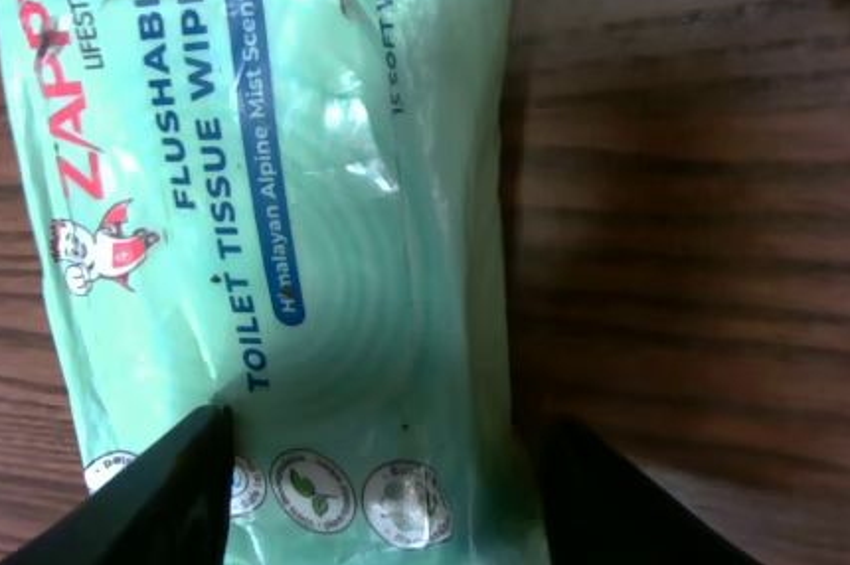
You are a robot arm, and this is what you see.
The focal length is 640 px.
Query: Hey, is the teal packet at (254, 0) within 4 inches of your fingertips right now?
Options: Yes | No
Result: Yes
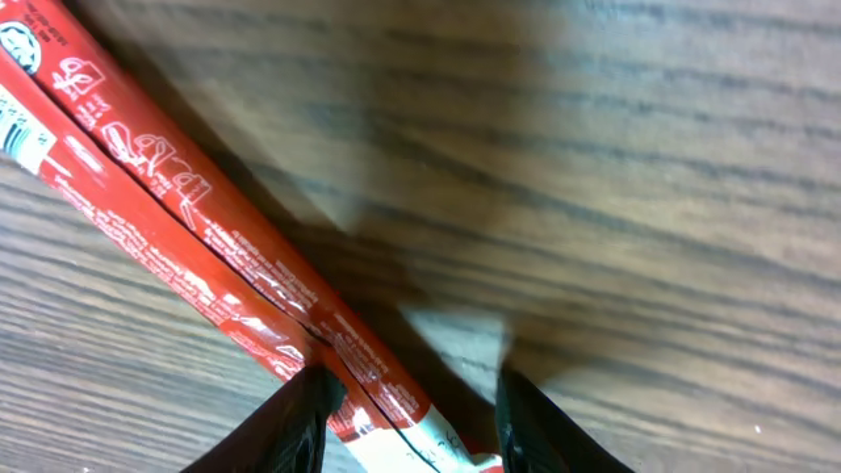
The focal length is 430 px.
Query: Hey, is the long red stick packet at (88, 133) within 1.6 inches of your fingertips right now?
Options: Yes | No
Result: No
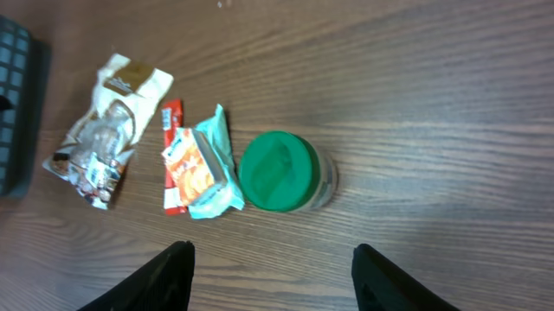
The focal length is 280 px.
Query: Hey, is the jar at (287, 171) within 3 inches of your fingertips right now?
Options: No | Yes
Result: No
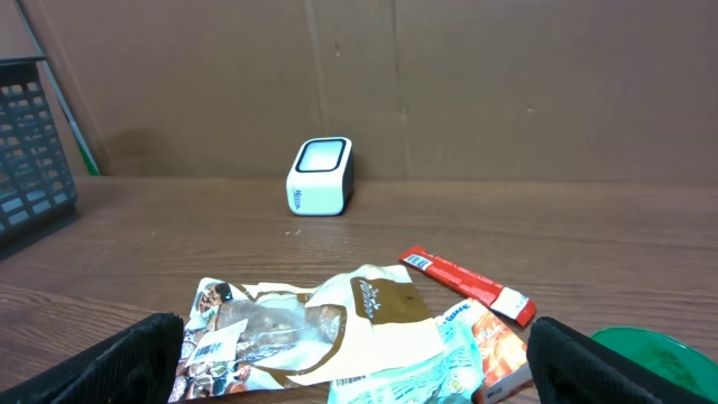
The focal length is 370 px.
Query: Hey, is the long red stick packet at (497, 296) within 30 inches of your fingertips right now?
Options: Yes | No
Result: Yes
